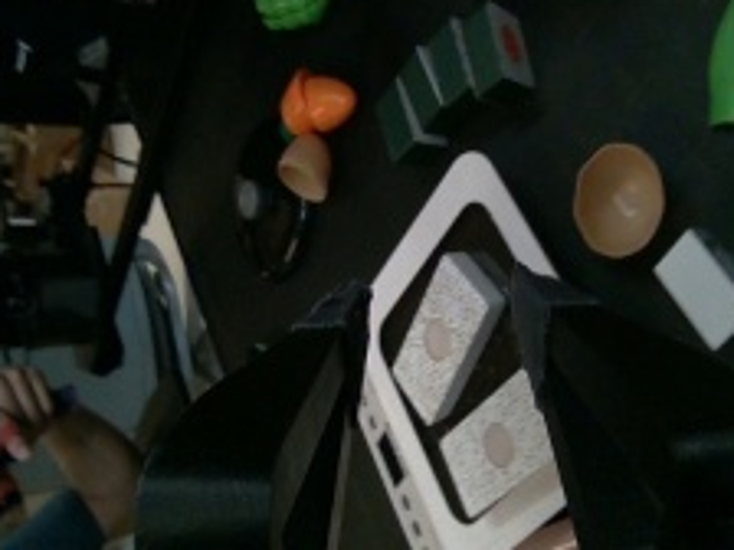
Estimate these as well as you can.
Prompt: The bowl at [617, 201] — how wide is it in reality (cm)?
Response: My estimate is 4.2 cm.

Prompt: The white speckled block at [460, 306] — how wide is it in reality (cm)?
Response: My estimate is 4.3 cm.

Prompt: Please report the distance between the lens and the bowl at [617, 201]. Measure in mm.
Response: Approximately 273 mm.

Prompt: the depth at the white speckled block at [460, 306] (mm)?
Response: About 289 mm.

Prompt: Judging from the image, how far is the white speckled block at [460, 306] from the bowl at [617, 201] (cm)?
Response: approx 9.4 cm

